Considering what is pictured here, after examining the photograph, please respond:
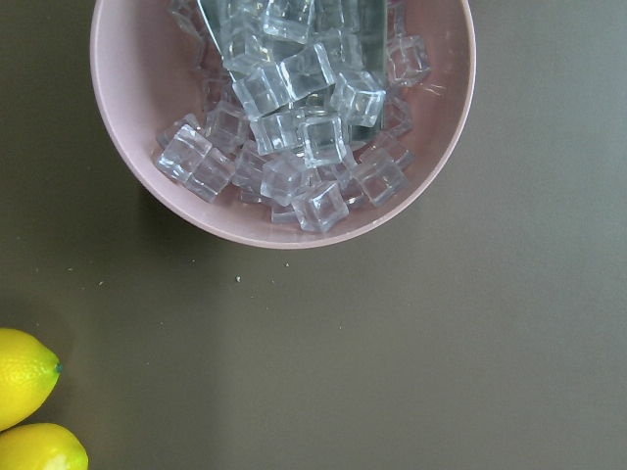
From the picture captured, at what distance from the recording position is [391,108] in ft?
0.961

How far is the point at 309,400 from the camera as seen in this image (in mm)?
343

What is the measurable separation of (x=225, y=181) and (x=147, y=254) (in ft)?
0.327

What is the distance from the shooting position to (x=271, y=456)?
343 mm

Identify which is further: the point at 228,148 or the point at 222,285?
the point at 222,285

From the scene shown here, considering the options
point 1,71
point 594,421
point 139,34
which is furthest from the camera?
point 594,421

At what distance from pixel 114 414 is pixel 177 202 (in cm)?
19.2

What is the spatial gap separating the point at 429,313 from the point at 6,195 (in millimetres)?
322

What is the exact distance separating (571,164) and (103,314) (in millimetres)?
370

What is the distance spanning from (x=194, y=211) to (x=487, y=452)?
0.292 meters

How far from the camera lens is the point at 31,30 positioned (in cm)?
32.1

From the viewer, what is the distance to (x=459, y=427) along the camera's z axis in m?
0.351

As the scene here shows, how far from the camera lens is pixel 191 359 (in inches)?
13.24

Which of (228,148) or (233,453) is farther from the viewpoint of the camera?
(233,453)

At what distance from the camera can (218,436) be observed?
13.37 inches

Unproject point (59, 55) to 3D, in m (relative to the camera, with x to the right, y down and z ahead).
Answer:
(-0.182, -0.127, 0.323)

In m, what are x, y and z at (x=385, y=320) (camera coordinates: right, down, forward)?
(0.054, 0.066, 0.344)

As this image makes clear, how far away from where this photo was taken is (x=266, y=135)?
0.251m

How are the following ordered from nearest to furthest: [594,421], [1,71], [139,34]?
[139,34]
[1,71]
[594,421]

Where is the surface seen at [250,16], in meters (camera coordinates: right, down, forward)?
(-0.035, -0.117, 0.243)

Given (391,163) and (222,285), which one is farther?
(222,285)

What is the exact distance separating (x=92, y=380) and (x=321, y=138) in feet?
0.806

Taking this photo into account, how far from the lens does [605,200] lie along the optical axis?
1.148 ft
